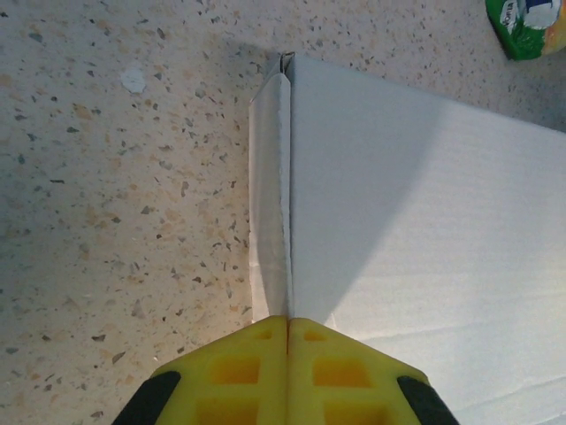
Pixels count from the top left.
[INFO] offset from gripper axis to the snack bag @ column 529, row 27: Right 17 centimeters, up 8 centimeters.
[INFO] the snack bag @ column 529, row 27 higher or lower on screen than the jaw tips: Higher.
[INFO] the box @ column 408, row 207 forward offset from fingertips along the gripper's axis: 4 centimeters.
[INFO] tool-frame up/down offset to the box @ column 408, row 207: Up 2 centimeters.
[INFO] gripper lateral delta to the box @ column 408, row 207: Right 4 centimeters.
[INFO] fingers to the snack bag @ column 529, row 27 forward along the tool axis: 21 centimeters.
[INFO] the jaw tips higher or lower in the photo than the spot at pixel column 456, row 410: Higher.
